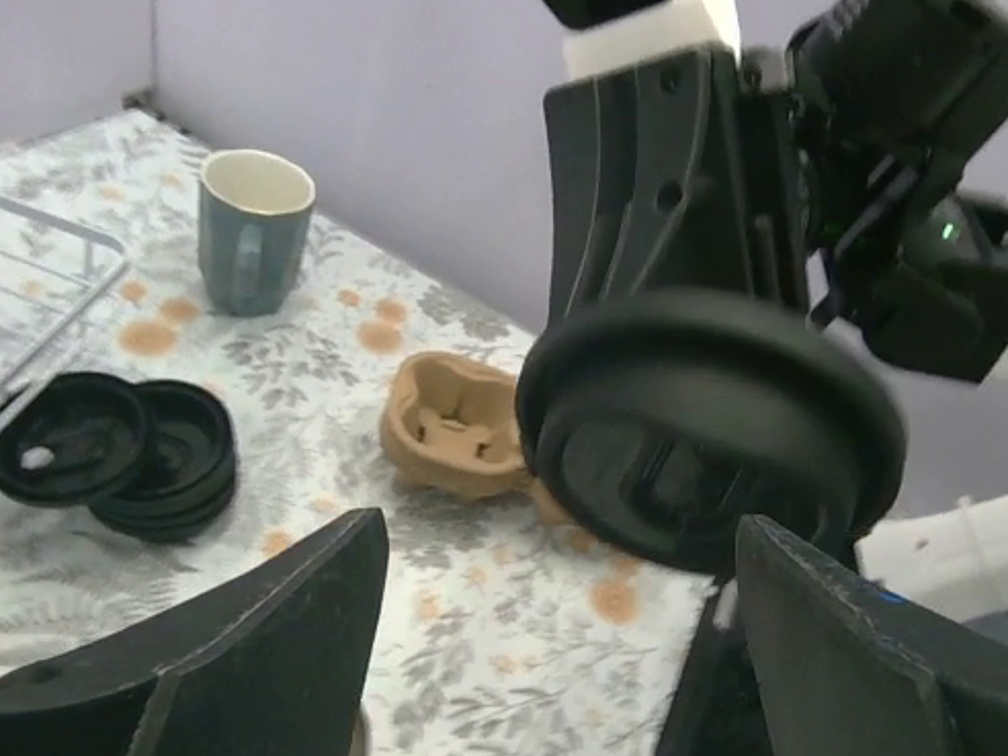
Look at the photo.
1. What's your best estimate of how long the cup is? Answer in millimetres. Digits only.
127
2. For my lab report, what is the width of the cup? Answer in millimetres. Digits only.
77
3. What's the 3D distance the dish rack at pixel x=19, y=275 to the cup at pixel x=257, y=197? Answer in millimetres. Digits only.
187
4. Estimate depth: the cup. Answer in millimetres. Digits only.
621
